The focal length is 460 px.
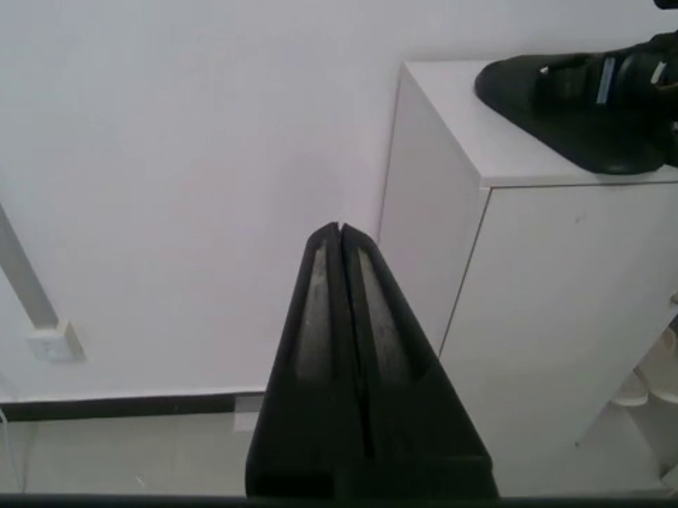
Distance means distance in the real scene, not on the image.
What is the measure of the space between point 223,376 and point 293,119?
1.661 ft

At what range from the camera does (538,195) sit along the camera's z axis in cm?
32.9

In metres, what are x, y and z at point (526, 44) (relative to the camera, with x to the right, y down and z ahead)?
(0.212, -0.240, 0.539)

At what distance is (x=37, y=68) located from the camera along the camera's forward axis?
18.28 inches

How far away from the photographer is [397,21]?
19.75 inches

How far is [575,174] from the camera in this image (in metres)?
0.325

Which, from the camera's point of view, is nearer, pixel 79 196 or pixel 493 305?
pixel 493 305

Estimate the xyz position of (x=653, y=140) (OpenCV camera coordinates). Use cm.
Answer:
(22.7, -8.3, 34.8)

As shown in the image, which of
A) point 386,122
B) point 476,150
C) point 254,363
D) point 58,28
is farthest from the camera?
point 254,363

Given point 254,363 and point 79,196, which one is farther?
point 254,363

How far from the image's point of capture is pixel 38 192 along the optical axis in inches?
21.64

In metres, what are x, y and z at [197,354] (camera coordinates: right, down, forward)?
(-0.252, 0.178, 0.782)

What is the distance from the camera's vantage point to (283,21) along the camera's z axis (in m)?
0.481

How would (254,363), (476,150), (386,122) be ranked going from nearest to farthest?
(476,150) < (386,122) < (254,363)

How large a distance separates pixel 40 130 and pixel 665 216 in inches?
24.58

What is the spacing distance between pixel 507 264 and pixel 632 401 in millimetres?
411

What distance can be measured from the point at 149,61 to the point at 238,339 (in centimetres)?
46.0

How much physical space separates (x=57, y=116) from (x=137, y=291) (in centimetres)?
27.7

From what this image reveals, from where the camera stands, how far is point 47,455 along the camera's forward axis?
0.796 m

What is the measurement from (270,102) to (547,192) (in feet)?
1.084

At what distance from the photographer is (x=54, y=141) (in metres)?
0.513

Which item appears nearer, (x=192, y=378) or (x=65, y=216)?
(x=65, y=216)

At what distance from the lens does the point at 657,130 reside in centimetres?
35.3
